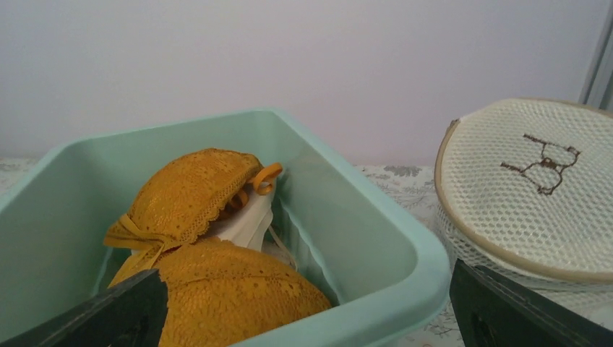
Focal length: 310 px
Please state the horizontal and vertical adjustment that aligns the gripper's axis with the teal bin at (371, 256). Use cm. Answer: Right 3.1 centimetres and down 4.3 centimetres.
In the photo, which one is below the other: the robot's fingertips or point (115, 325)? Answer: Point (115, 325).
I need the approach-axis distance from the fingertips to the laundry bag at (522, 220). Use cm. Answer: 11.2 centimetres.
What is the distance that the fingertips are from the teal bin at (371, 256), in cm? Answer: 8.5 centimetres.
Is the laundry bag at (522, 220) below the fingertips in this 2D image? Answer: No.
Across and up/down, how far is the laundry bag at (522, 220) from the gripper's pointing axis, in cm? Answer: Right 14.4 centimetres and down 4.8 centimetres.
